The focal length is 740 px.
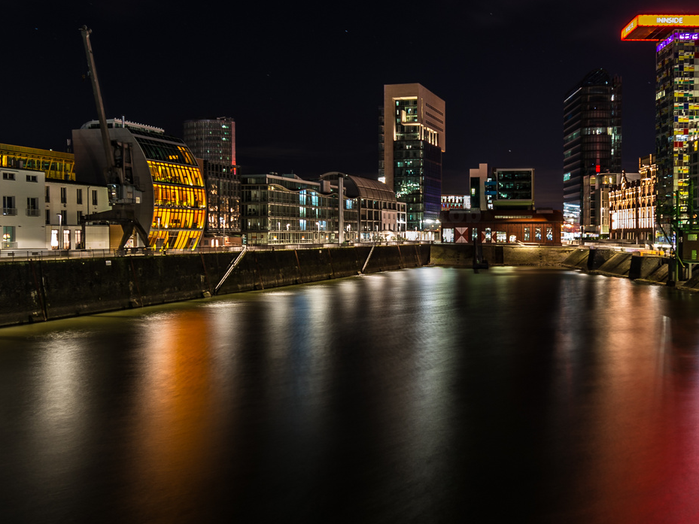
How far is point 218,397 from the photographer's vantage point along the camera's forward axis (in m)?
29.6

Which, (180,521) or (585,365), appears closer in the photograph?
(180,521)

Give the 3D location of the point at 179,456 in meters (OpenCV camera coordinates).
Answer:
(-4.50, 5.35, 21.85)

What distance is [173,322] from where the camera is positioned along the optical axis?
53.1m

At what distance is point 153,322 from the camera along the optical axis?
53295 mm

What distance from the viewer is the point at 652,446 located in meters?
21.3

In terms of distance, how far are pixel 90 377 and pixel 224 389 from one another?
644 centimetres

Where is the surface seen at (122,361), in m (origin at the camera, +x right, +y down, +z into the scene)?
(-10.39, 4.61, 37.30)

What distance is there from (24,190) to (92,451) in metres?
61.0

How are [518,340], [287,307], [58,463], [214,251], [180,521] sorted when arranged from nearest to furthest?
[180,521], [58,463], [518,340], [287,307], [214,251]

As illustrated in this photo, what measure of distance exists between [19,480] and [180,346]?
73.6 feet

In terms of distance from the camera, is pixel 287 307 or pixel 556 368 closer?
pixel 556 368

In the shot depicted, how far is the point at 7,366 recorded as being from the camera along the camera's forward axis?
1417 inches

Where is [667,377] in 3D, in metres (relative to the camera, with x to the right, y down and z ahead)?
(14.29, 5.11, 31.57)

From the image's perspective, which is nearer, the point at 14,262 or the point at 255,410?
the point at 255,410

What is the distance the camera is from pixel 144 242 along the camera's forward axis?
273 ft

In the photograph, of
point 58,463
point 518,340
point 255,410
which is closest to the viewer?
point 58,463

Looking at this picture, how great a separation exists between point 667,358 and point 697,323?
52.0ft

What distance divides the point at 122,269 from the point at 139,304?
3.22 m

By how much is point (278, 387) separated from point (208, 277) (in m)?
44.9

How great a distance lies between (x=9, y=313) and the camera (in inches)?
1961

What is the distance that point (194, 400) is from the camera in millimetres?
29059

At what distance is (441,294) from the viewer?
7866 centimetres
